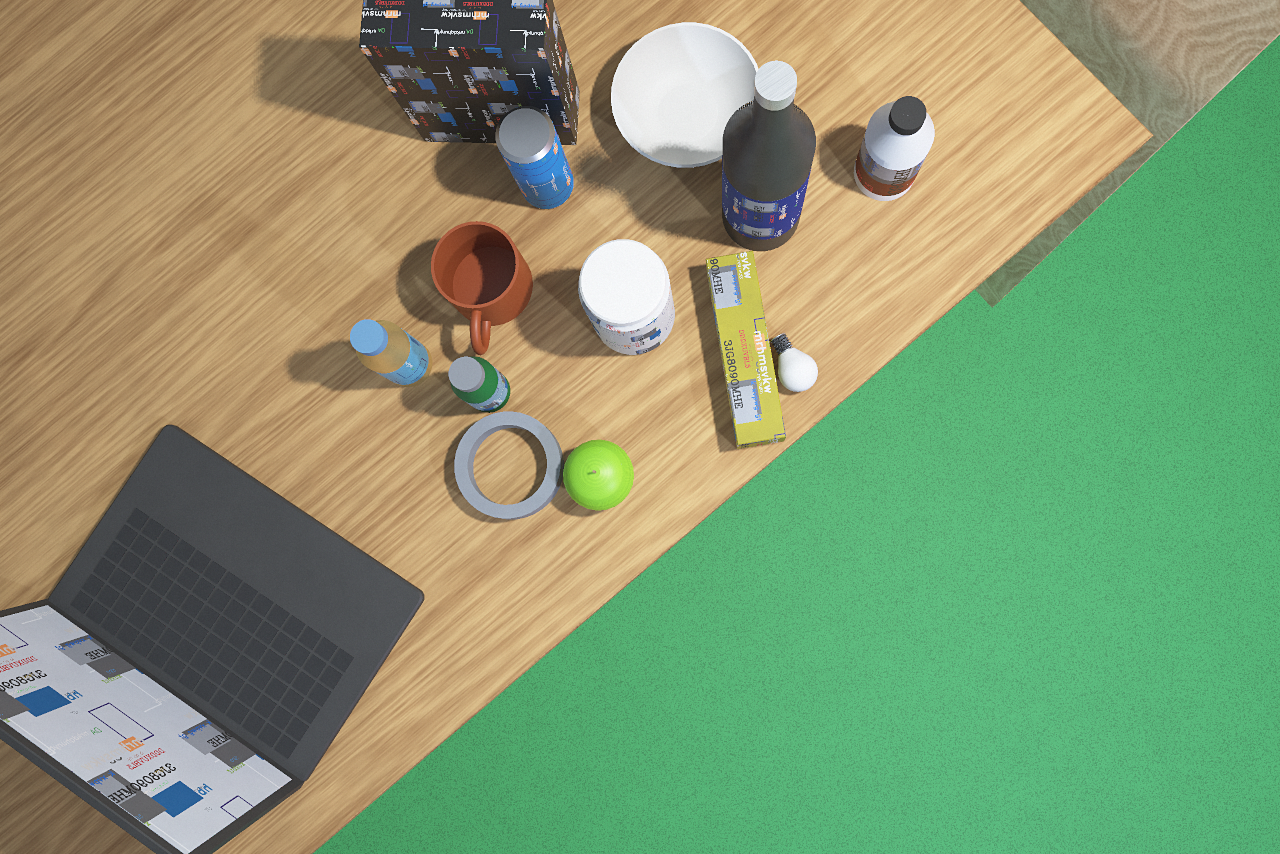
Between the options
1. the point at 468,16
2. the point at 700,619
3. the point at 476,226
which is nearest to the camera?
the point at 468,16

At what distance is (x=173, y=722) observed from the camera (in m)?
1.010

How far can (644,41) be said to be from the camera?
107.1 cm

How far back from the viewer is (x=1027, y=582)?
1.812 metres

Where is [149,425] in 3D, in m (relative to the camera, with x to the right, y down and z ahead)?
(-0.488, -0.001, 1.107)

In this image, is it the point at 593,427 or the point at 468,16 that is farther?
the point at 593,427

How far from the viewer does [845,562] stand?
72.33 inches

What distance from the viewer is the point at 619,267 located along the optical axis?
0.954 m

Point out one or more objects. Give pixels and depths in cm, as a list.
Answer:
- jar (627,296): 95.0 cm
- bottle (766,162): 87.6 cm

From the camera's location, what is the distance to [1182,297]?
72.89 inches

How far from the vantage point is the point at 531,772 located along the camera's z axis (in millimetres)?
1832

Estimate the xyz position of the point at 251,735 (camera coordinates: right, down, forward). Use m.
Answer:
(-0.366, 0.291, 1.049)

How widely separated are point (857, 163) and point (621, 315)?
0.292 m

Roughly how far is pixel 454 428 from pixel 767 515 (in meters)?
0.879

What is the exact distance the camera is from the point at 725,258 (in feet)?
3.428

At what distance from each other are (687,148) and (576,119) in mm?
114

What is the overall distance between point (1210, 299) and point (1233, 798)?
2.630 feet

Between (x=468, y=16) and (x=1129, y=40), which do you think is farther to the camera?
(x=1129, y=40)
